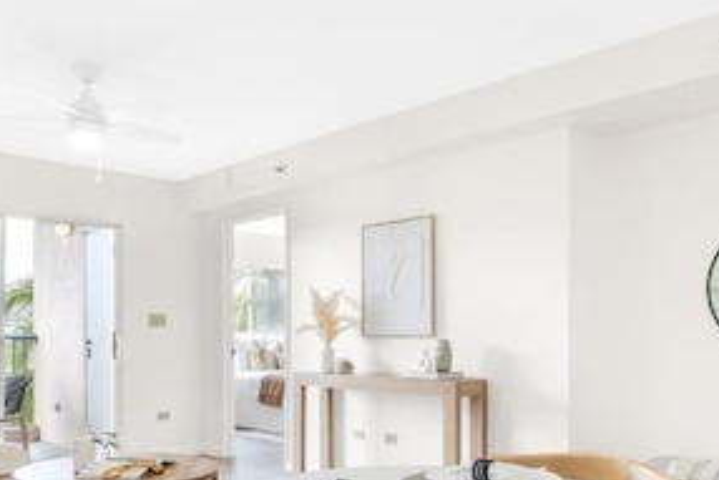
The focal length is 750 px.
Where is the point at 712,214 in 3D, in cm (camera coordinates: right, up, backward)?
(184, 11, -412)

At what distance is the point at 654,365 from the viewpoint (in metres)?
4.23

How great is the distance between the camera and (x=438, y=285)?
4974mm

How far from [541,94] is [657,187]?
0.84 m

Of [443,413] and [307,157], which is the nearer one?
[443,413]

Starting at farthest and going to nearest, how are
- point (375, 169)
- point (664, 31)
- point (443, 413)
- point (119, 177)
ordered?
point (119, 177) > point (375, 169) > point (443, 413) > point (664, 31)

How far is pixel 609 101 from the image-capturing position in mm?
3972

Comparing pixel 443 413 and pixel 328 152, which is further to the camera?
pixel 328 152

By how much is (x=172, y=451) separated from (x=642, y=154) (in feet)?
14.5

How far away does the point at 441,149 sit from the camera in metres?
4.90

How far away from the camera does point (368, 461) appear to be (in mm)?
5222

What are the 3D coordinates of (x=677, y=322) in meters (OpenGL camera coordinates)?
(1.72, -0.47, -4.18)

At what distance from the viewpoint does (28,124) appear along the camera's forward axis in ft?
16.3

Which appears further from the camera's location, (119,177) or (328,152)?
(119,177)

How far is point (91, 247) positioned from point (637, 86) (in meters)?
4.93

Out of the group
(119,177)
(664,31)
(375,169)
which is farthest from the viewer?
(119,177)

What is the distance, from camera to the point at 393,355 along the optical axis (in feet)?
17.1

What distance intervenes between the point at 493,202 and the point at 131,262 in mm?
3299

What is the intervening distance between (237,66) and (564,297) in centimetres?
217

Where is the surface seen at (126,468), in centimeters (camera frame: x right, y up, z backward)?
(-105, -103, -323)

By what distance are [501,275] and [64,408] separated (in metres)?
4.55

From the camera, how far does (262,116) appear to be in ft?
16.3

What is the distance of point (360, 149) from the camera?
524 cm
